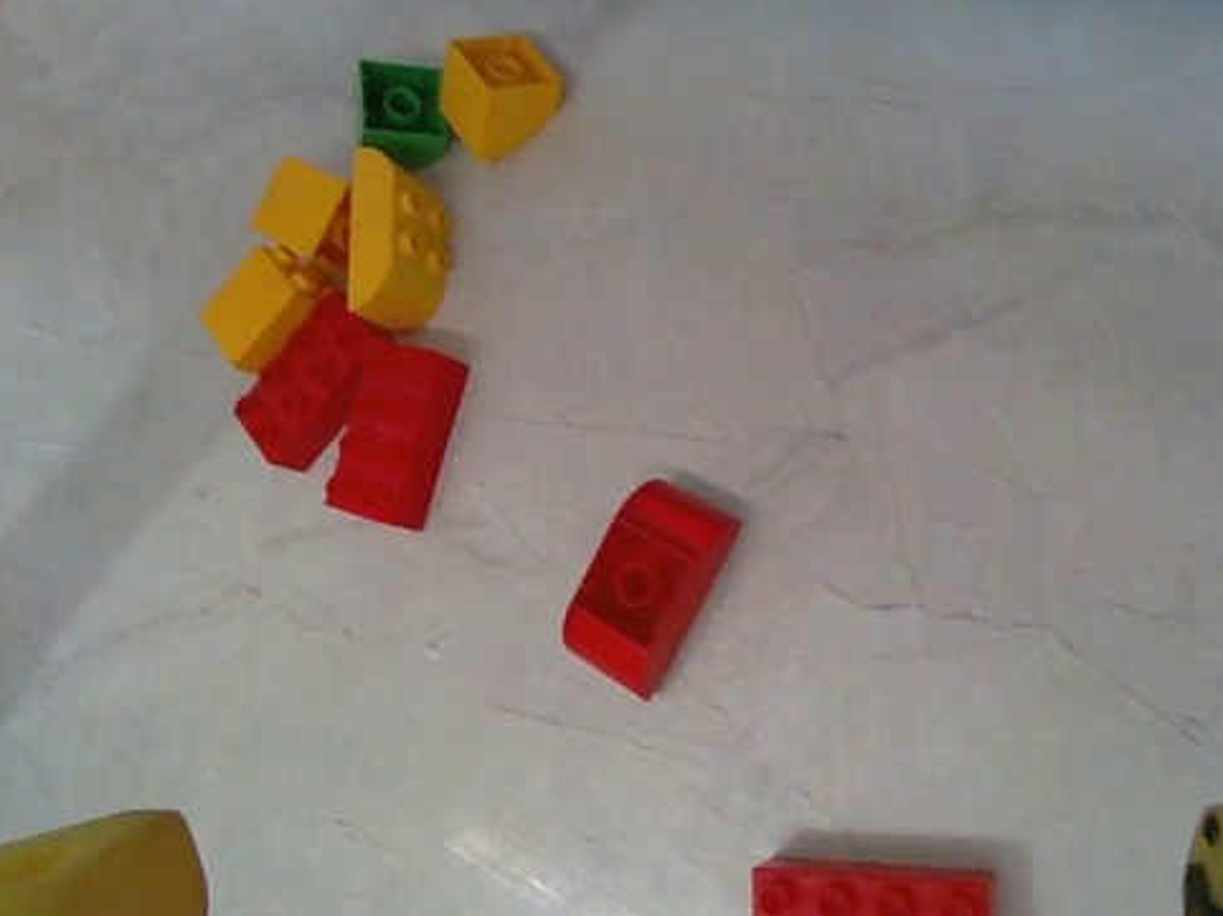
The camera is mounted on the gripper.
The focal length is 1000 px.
After a 180-degree roll of the camera about its lens axis, is the sloped red brick at (650, 584) pictured to the right or left of the green cube at (399, 107)?
1. right 2. left
2
Would pulling the sloped red brick at (650, 584) toward the green cube at (399, 107) mean dragging it to the right in the image?
1. no 2. yes
1
If this image were a map with north pointing up, which of the sloped red brick at (650, 584) or the yellow wedge would lie further north?
1. the yellow wedge 2. the sloped red brick
1
